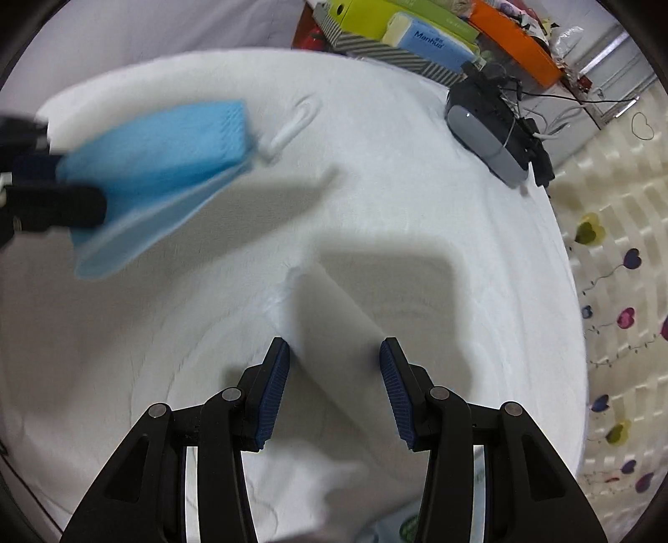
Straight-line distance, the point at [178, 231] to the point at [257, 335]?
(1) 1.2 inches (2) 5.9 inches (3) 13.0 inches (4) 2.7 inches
4
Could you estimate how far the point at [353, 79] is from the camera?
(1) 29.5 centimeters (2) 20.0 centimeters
2
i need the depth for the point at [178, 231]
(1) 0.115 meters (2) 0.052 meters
1
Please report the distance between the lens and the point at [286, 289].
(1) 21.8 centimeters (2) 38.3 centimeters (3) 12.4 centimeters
3
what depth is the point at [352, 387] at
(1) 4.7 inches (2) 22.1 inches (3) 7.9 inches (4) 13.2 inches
1
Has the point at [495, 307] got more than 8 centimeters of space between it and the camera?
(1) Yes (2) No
1
